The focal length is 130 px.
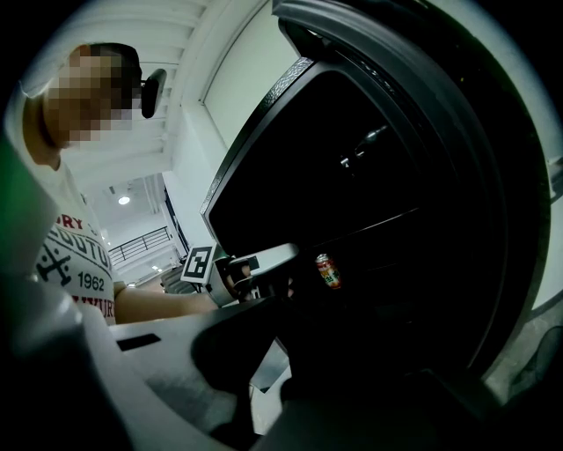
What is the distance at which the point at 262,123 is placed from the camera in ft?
0.388

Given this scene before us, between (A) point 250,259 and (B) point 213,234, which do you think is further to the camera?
(B) point 213,234

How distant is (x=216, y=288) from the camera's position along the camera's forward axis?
0.155 m

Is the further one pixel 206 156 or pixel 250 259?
pixel 206 156

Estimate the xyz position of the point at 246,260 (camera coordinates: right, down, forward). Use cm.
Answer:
(-4.8, 4.6, 17.8)

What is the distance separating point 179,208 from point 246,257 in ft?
8.844

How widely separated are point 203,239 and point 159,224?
5064 mm

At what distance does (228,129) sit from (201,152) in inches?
11.74

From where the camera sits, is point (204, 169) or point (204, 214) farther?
point (204, 169)

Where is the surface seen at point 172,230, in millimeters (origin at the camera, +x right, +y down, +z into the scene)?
(-4412, 134, 4520)

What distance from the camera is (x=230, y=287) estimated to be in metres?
0.171

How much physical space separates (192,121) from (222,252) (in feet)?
4.709

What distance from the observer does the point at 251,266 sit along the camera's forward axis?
17.2cm

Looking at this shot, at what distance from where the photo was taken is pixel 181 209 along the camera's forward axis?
77.42 inches

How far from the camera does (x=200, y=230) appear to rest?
156.3 centimetres

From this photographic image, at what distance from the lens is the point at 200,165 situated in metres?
0.986

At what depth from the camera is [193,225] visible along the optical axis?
171.7cm

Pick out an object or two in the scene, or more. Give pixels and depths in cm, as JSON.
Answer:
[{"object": "can", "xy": [329, 271], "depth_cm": 34.2}]
